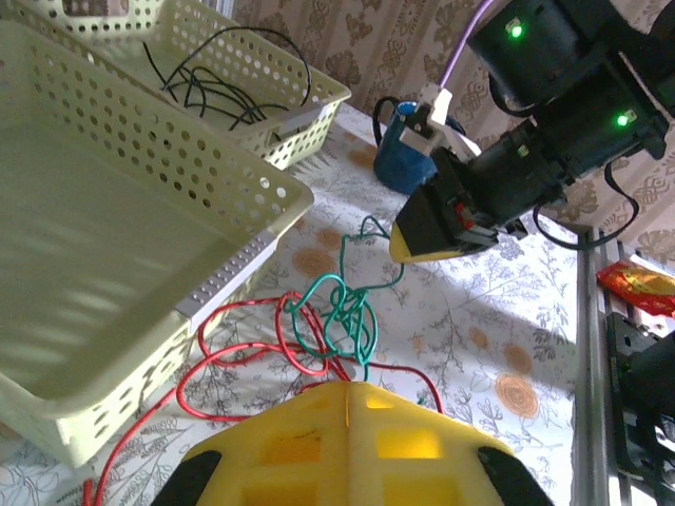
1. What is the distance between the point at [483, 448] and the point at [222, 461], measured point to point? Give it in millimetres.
40
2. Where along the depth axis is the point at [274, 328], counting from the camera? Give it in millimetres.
304
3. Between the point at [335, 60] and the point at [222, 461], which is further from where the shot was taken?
point at [335, 60]
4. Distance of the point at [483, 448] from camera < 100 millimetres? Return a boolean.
True
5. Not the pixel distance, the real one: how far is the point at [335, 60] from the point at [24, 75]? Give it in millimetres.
460
